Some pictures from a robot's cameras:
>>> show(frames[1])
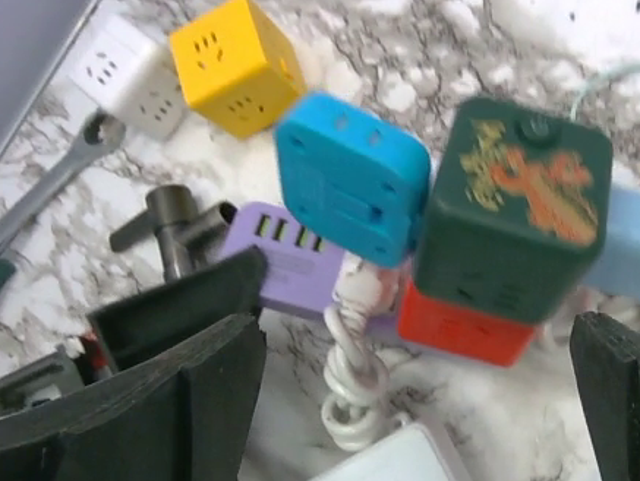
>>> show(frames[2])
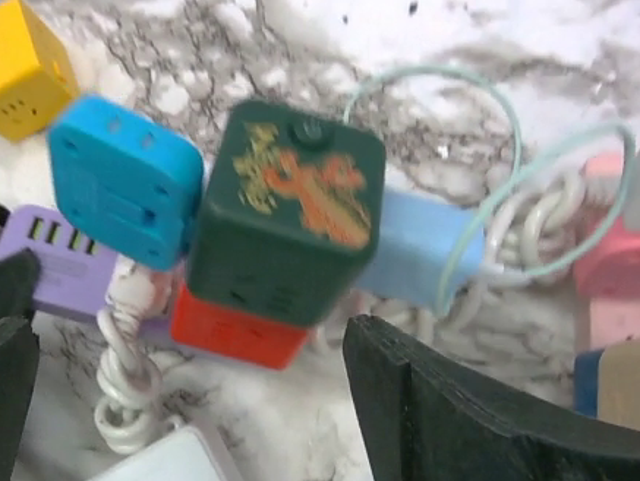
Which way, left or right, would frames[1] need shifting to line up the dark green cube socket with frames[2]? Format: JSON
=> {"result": "left"}
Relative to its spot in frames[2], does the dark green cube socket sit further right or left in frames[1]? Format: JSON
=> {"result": "right"}
